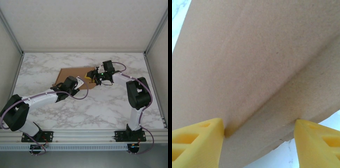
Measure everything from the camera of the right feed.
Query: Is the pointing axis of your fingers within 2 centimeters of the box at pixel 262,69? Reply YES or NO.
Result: NO
